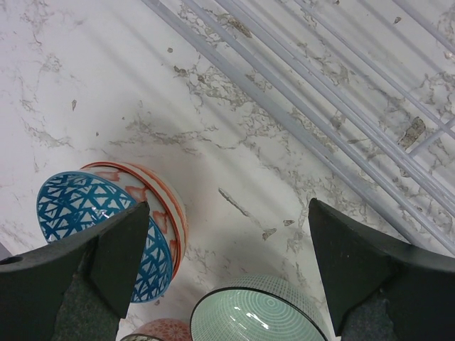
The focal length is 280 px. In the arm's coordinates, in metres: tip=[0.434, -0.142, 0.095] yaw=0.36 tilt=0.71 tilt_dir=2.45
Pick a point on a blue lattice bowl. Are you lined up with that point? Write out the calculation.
Blue lattice bowl: at (75, 200)
Where the gripper would land if lowered straight down: (269, 169)
Error right in the image ~ -0.150 m
Error up in the image ~ -0.027 m
Image right, in the arm's axes = (cos(yaw), sin(yaw)) = (cos(0.36), sin(0.36)) = (0.936, 0.352)
Image up, in the arm's axes = (-sin(yaw), cos(yaw)) = (-0.352, 0.936)
Move = error right * image right + error up * image up = -0.150 * (0.936, 0.352) + (-0.027) * (-0.352, 0.936) = (-0.131, -0.078) m
New position = tip + move = (0.434, -0.142) + (-0.131, -0.078) = (0.303, -0.220) m
Length of the move = sqrt((-0.131)**2 + (-0.078)**2) = 0.152 m
Lined up (within 0.02 m)? 0.152 >= 0.02, so no
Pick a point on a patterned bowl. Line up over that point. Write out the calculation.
Patterned bowl: at (253, 307)
Where the gripper would land if lowered straight down: (269, 169)
Error right in the image ~ -0.008 m
Error up in the image ~ -0.127 m
Image right, in the arm's axes = (cos(yaw), sin(yaw)) = (cos(0.36), sin(0.36)) = (0.936, 0.352)
Image up, in the arm's axes = (-sin(yaw), cos(yaw)) = (-0.352, 0.936)
Move = error right * image right + error up * image up = -0.008 * (0.936, 0.352) + (-0.127) * (-0.352, 0.936) = (0.037, -0.122) m
New position = tip + move = (0.434, -0.142) + (0.037, -0.122) = (0.471, -0.264) m
Length of the move = sqrt(0.037**2 + (-0.122)**2) = 0.127 m
Lined up to begin with (within 0.02 m)? 0.127 >= 0.02, so no
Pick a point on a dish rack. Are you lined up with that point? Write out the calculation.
Dish rack: at (411, 167)
Where the gripper would land if lowered straight down: (269, 169)
Error right in the image ~ 0.096 m
Error up in the image ~ 0.011 m
Image right, in the arm's axes = (cos(yaw), sin(yaw)) = (cos(0.36), sin(0.36)) = (0.936, 0.352)
Image up, in the arm's axes = (-sin(yaw), cos(yaw)) = (-0.352, 0.936)
Move = error right * image right + error up * image up = 0.096 * (0.936, 0.352) + 0.011 * (-0.352, 0.936) = (0.086, 0.044) m
New position = tip + move = (0.434, -0.142) + (0.086, 0.044) = (0.520, -0.098) m
Length of the move = sqrt(0.086**2 + 0.044**2) = 0.097 m
Lined up (within 0.02 m)? 0.097 >= 0.02, so no
